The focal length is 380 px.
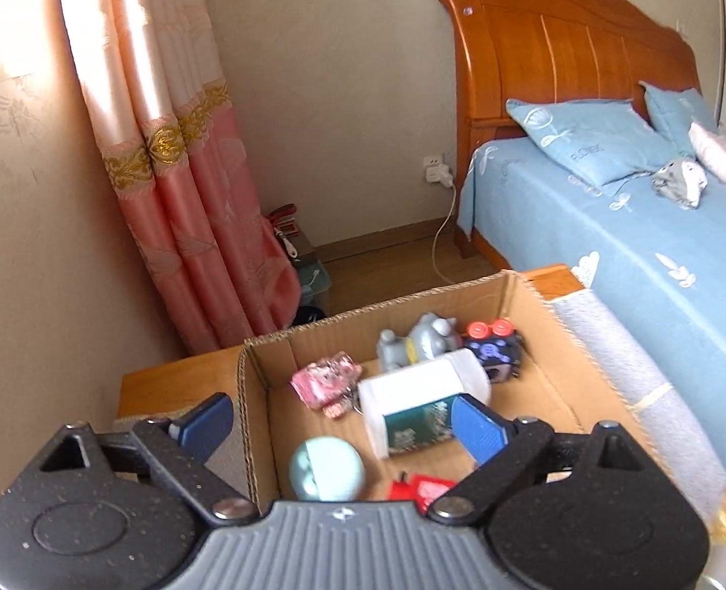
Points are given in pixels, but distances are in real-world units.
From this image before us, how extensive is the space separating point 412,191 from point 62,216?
119.8 centimetres

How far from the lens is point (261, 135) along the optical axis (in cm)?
105.9

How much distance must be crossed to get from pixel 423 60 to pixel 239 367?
3.835 ft

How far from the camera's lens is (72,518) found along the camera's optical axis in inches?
1.67

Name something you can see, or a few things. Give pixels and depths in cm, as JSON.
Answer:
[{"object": "pink curtain", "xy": [185, 213], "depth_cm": 47.4}, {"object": "mint round case", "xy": [326, 470], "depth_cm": 23.3}, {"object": "cardboard box", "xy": [523, 293], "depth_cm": 31.9}, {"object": "white medical bottle", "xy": [422, 404], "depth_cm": 23.0}, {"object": "blue bed", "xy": [624, 233], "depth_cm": 68.3}, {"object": "pink bear toy", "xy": [326, 382], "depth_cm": 29.5}]

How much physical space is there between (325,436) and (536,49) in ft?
4.32

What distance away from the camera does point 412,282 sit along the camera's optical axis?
1287 millimetres

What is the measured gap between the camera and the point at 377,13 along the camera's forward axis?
2.988 feet

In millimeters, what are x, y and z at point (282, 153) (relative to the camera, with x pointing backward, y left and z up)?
(-1121, 252, 452)

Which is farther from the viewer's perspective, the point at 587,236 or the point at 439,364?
the point at 587,236

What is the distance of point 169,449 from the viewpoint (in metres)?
0.08

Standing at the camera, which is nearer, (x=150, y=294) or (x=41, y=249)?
(x=41, y=249)

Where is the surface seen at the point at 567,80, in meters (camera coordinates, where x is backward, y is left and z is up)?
(-1.038, -0.741, 0.771)

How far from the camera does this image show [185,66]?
0.46 meters

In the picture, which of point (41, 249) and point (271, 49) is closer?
point (41, 249)

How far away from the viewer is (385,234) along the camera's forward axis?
1425 mm

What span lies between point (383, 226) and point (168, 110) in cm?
108.4

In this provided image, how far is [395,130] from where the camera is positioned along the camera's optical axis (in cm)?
118.5
